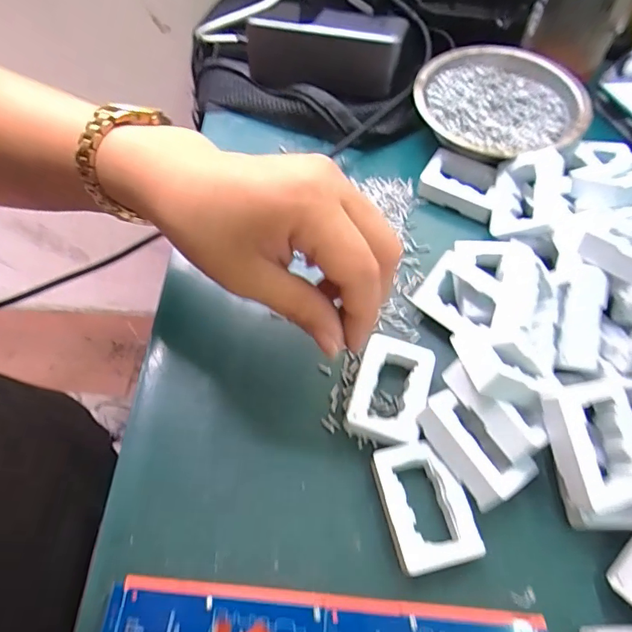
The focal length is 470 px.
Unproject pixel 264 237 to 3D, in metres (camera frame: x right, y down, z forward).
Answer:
(-0.021, -0.032, 0.191)

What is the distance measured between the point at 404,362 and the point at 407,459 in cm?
5.5

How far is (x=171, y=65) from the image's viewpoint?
585 millimetres

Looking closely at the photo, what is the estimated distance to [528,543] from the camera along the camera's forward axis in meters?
0.234

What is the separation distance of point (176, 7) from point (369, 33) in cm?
27.5

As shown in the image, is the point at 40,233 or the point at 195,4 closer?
the point at 195,4

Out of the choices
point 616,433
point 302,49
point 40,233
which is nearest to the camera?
point 616,433

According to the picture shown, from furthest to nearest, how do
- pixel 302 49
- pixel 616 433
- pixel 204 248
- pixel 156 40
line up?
pixel 156 40
pixel 302 49
pixel 616 433
pixel 204 248

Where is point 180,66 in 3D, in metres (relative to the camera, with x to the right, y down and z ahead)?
(-0.171, -0.313, 0.585)

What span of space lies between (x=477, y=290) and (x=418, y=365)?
60 mm

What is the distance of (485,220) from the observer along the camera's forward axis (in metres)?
0.334

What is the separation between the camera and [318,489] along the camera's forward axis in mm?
246

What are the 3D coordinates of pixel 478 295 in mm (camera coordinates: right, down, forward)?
(99, -13, 284)

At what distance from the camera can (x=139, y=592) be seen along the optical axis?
0.677ft

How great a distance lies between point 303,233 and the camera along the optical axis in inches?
7.19

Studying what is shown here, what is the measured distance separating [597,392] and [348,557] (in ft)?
0.482

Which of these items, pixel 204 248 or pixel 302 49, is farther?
pixel 302 49

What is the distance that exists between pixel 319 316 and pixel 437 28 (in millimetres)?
334

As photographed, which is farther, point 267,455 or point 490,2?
point 490,2

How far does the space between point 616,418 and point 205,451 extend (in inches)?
8.34

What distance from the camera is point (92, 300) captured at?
1101 millimetres

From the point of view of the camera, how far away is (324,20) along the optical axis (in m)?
0.375

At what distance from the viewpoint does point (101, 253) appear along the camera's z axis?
915 millimetres
